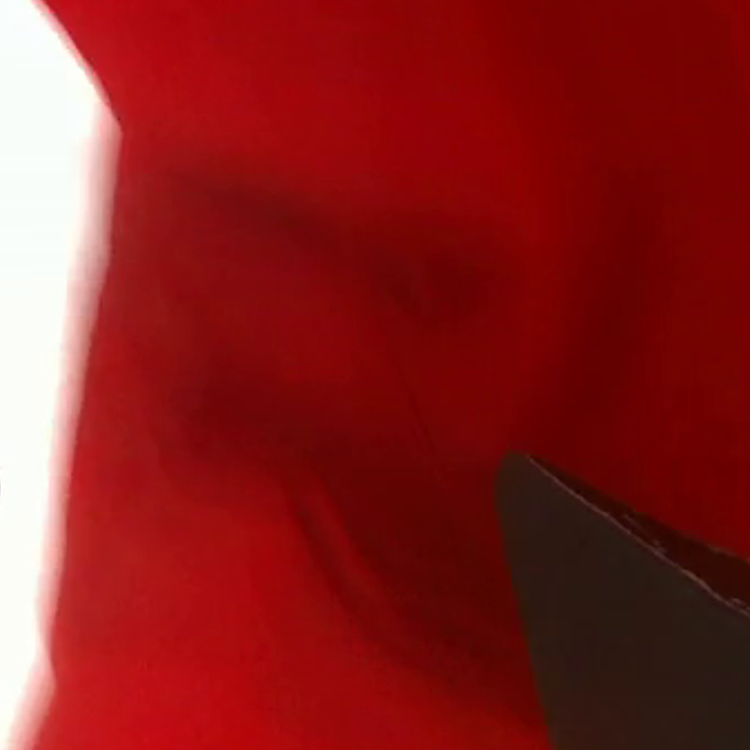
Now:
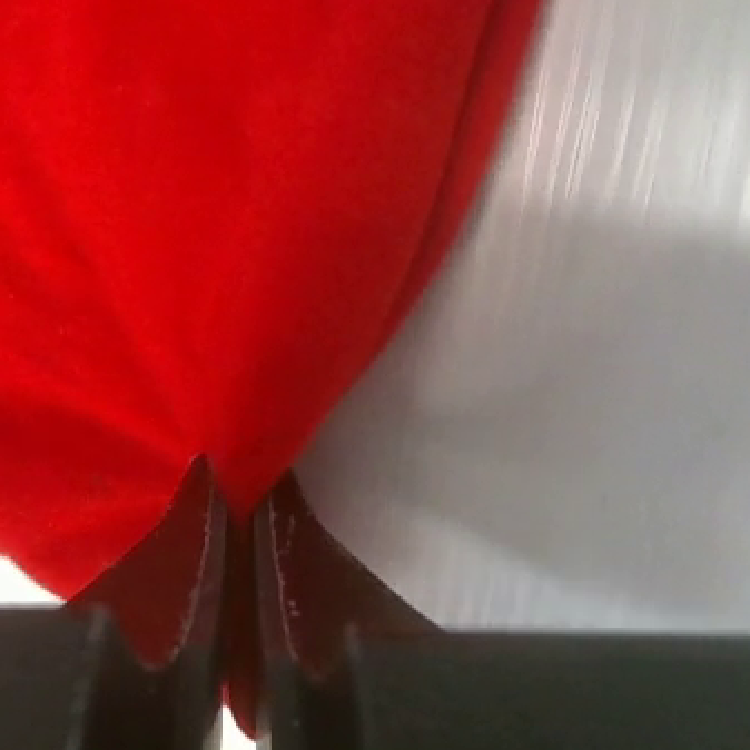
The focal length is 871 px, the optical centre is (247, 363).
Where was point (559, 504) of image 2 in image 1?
out of view
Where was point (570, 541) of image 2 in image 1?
out of view
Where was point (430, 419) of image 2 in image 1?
out of view
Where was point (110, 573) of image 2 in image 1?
on the gripper
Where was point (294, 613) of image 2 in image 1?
on the gripper
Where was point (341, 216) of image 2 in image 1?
out of view
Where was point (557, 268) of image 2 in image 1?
out of view
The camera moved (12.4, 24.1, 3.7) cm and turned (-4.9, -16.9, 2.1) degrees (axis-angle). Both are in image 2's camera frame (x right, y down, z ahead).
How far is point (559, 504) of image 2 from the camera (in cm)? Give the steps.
Same point in image 1: out of view, so can't triangulate
Estimated depth ≈ 13.3 cm
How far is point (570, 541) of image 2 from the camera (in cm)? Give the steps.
Same point in image 1: out of view, so can't triangulate
Estimated depth ≈ 13.4 cm
